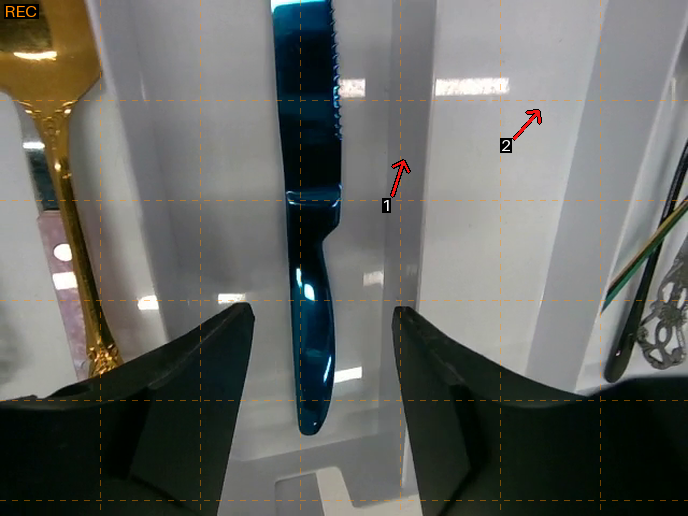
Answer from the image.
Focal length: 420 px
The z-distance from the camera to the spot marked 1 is 150 mm.
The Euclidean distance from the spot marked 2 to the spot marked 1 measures 56 mm.
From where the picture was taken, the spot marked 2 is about 156 mm away.
